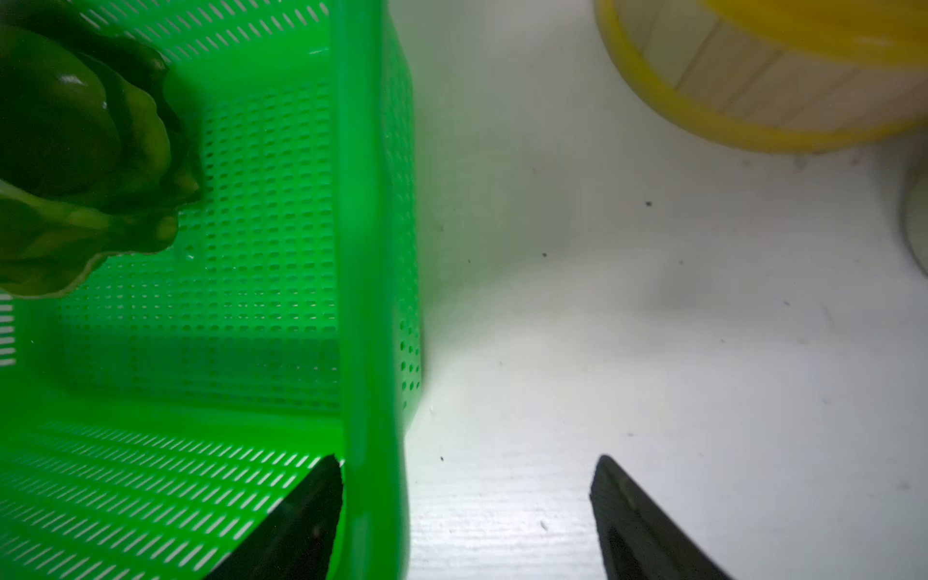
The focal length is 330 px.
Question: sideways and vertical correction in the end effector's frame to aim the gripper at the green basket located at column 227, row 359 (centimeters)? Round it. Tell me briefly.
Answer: It's 14 centimeters left and 3 centimeters down.

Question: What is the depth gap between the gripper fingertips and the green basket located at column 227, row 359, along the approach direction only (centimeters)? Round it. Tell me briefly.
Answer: About 9 centimeters, forward only.

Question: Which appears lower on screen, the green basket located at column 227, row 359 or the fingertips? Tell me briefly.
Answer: In the frame, the fingertips appear lower than the green basket located at column 227, row 359.

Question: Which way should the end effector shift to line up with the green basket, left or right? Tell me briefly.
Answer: Left.

